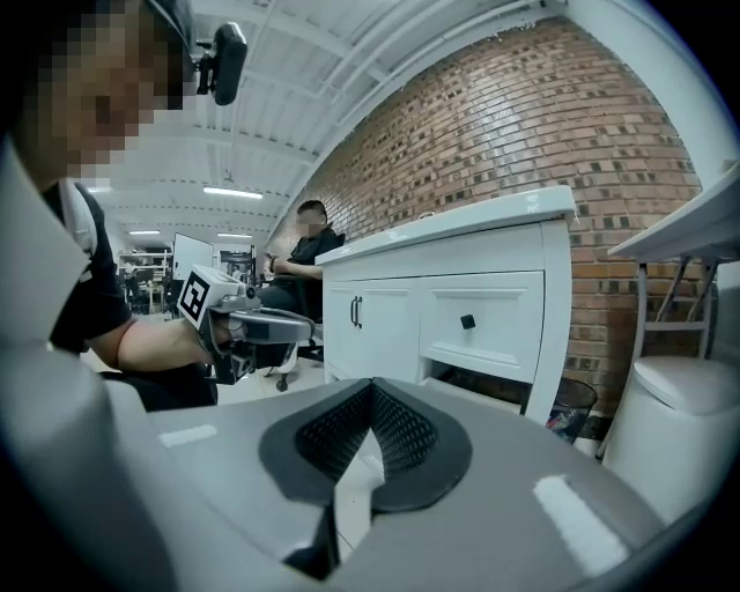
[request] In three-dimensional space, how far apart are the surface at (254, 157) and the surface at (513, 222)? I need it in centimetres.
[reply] 398.8 cm
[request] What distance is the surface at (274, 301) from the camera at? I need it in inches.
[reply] 36.7 in
